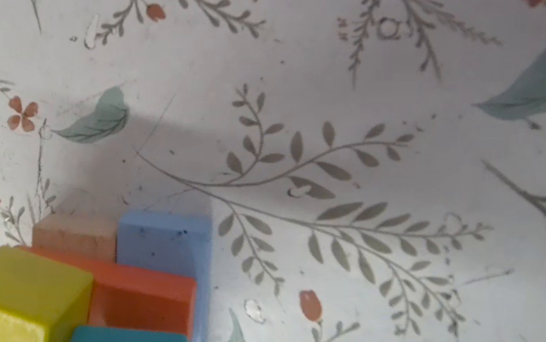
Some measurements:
What depth would a depth sensor at the camera report for the point at column 522, row 182 in cm? No need to be exact. Number only. Answer: 16
Based on this photo, what's the distance between the point at column 522, row 182 and the point at column 295, row 28 in cm? No need to be exact. Number only. Answer: 7
Estimate the camera's range to the point at column 513, row 25. Use cm. No need to be exact. Number only. Answer: 15
